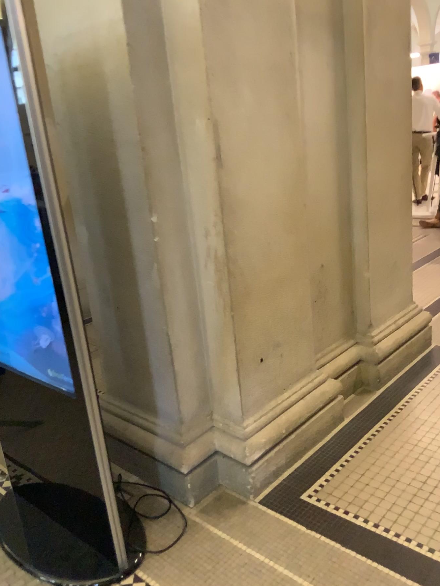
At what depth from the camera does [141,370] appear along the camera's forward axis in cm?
222

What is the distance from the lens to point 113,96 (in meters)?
1.83

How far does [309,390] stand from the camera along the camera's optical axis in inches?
95.7

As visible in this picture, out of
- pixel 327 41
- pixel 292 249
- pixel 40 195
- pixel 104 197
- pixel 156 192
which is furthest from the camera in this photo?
pixel 327 41

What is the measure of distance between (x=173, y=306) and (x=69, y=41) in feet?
3.46

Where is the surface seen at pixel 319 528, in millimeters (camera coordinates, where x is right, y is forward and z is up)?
(362, 1922, -859)

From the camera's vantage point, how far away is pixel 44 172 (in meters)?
1.44

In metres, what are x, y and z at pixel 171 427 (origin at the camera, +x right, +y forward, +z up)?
(-0.20, 2.16, -0.55)

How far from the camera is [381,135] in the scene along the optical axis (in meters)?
2.71

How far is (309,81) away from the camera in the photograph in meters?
2.33

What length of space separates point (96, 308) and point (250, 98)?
3.62 feet

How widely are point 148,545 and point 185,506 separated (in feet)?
0.78

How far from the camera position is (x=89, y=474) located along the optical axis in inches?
94.2

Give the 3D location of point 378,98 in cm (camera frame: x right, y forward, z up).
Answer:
(82, 267, 100)

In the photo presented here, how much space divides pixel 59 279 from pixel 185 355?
74cm

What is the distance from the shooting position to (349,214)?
9.04 feet

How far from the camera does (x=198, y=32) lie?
172 centimetres

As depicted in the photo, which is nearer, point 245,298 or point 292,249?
point 245,298

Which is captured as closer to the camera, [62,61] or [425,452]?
[62,61]

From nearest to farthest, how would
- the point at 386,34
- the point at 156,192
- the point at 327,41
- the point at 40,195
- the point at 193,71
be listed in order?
the point at 40,195
the point at 193,71
the point at 156,192
the point at 327,41
the point at 386,34

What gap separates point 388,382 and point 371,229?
2.75 feet

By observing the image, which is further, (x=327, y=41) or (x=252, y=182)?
(x=327, y=41)

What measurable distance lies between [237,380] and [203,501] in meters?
0.51
